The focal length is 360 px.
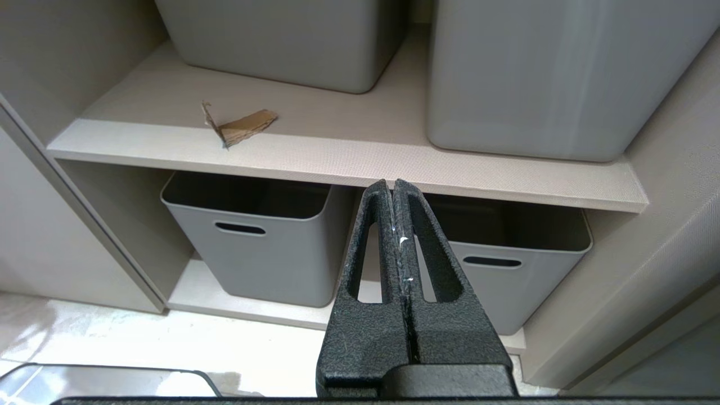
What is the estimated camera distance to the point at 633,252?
42.3cm

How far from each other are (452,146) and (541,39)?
5.83 inches

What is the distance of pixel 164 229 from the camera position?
72.5cm

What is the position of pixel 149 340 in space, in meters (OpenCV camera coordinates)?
(-0.439, 0.283, 0.744)

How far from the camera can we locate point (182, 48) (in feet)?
1.884

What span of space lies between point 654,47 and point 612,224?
0.219 m

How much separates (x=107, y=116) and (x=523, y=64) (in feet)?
1.762

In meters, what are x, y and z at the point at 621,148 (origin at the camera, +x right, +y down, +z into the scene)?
(0.290, -0.060, 0.415)

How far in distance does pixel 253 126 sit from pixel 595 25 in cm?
39.2

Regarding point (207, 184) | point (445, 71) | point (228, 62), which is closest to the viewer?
point (445, 71)

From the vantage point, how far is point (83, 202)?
0.538m

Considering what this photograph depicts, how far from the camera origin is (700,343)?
0.368 metres

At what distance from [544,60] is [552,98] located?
0.150 feet

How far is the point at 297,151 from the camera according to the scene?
46.0 centimetres

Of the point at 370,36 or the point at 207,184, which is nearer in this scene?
the point at 370,36

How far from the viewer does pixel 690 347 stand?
0.377m

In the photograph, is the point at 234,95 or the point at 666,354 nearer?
the point at 666,354

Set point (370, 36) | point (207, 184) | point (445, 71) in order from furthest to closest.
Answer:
point (207, 184) → point (370, 36) → point (445, 71)

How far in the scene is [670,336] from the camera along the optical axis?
1.346 feet

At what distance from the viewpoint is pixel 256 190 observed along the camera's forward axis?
2.763 feet

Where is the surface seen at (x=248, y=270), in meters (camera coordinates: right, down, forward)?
(-0.211, 0.125, 0.666)

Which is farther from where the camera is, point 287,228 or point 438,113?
point 287,228

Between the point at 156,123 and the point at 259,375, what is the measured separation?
0.490 m
